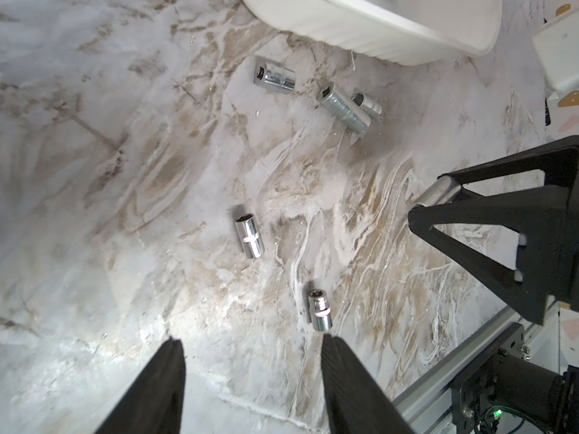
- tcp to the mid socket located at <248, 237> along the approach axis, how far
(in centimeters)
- 9.1 cm forward.
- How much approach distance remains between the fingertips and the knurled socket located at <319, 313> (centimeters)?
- Something like 9.3 cm.
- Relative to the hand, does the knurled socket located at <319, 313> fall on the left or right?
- Pretty sure it's right.
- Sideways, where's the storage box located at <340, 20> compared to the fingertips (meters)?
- 0.050 m to the right.
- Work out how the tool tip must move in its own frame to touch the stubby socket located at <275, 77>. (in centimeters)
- In the end effector's own frame, reaching the stubby socket located at <275, 77> takes a move of 1.4 cm to the right, 5.9 cm up and 14.2 cm forward.
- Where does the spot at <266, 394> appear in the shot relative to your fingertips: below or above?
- In the shot, the spot at <266, 394> is below the fingertips.
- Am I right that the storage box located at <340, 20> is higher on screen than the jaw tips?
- Yes.
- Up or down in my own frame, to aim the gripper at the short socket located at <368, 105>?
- To aim directly at the short socket located at <368, 105>, the end effector must shift, in its own frame, up.
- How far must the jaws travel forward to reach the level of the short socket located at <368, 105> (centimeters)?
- 18.2 cm ahead.
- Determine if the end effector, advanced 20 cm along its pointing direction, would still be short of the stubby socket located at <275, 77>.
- No
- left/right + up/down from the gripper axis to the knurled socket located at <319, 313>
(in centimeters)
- Move the gripper 4.8 cm to the right and 9.0 cm down.
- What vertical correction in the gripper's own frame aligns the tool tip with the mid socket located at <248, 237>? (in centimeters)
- The gripper's vertical error to the mid socket located at <248, 237>, expressed in its own frame, is 2.5 cm down.
